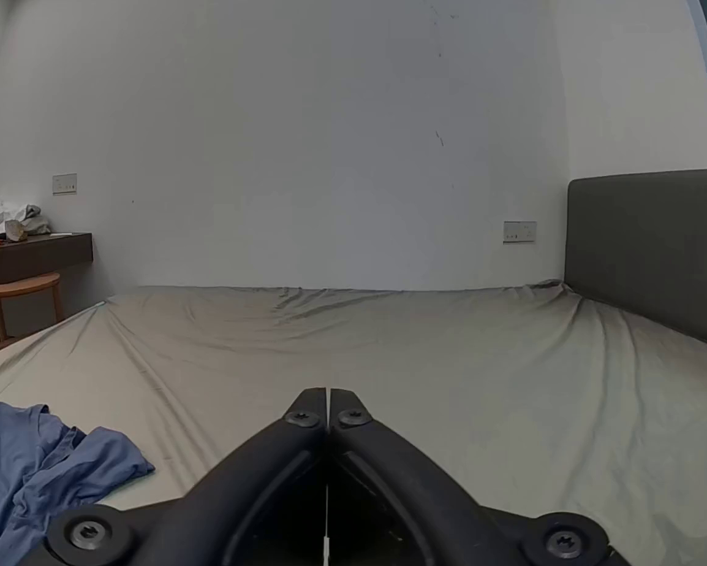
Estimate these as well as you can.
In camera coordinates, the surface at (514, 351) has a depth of 2.8 ft.
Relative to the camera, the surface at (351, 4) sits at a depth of 4.1 ft.
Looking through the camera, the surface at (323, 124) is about 4.4 ft away.
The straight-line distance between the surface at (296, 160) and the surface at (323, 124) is 0.6 ft.
